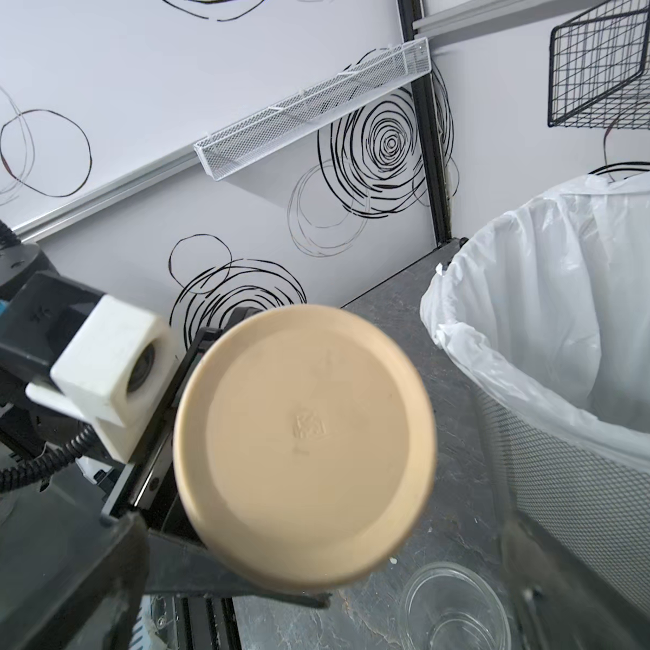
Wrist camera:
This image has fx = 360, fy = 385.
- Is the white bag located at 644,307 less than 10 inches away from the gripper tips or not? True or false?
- False.
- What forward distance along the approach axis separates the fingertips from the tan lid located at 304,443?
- 0.9 inches.
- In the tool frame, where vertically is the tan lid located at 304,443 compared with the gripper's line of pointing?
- 0.3 inches up.
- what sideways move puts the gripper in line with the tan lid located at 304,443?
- 0.3 inches left.
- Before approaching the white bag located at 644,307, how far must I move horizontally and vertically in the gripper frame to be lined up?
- 11.2 inches right; 1.8 inches down.
